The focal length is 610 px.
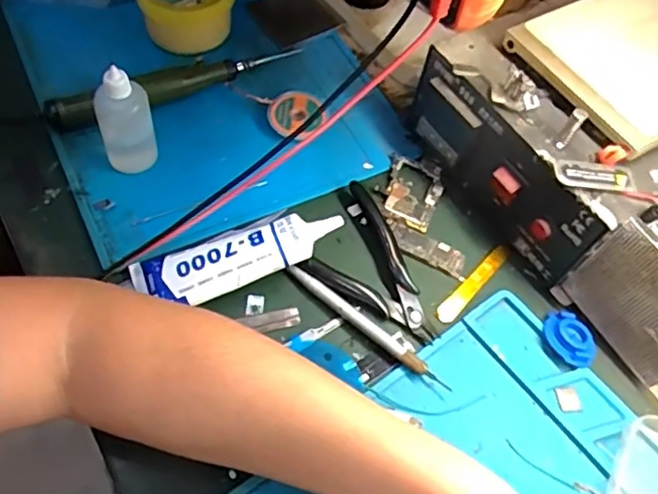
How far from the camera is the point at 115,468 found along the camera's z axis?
1.061 ft

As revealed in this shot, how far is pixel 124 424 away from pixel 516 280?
269 millimetres

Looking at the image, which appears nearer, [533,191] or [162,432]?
[162,432]

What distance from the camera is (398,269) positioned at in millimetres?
413

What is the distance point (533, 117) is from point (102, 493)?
95.5 cm

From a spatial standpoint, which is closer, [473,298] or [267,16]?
[473,298]

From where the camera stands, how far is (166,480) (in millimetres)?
325

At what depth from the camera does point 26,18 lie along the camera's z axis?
19.97 inches

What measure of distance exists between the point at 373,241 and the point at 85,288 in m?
0.20

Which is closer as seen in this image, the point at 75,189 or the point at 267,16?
the point at 75,189

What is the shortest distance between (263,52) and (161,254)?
196mm

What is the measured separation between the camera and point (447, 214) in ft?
1.45

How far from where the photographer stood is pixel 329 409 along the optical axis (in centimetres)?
28.7

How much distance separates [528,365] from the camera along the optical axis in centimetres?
38.5

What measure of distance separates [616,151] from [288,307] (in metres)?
0.21

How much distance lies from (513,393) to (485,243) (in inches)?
4.17

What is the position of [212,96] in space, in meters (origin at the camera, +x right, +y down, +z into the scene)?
(-0.089, -0.115, 0.459)

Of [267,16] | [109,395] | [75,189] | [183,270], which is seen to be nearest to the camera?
[109,395]

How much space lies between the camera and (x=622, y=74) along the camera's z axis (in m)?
0.38

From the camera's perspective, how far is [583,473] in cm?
35.5

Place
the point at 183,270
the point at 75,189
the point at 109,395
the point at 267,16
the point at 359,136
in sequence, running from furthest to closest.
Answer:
the point at 267,16 > the point at 359,136 > the point at 75,189 > the point at 183,270 > the point at 109,395

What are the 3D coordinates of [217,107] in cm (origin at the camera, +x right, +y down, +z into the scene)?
(-8.4, -10.5, 45.4)

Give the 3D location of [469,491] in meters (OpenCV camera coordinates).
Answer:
(0.062, 0.109, 0.276)
